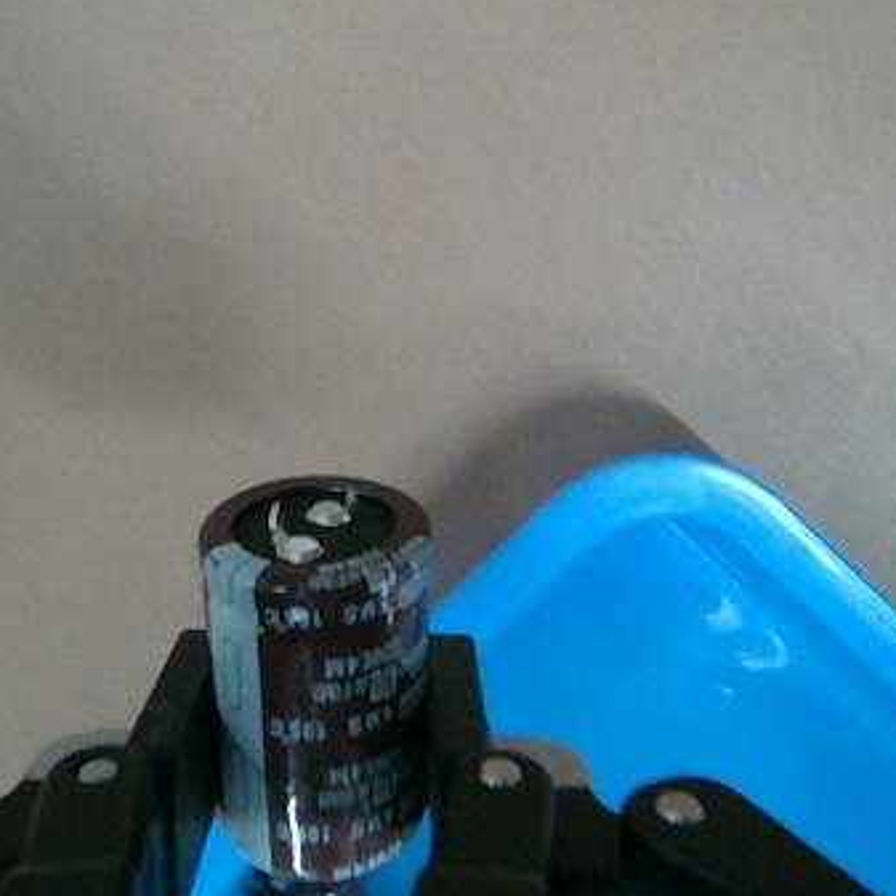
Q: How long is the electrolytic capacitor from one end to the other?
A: 5.3 centimeters
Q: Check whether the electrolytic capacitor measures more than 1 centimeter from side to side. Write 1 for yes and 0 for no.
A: 1
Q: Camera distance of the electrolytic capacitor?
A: 12.5 centimeters
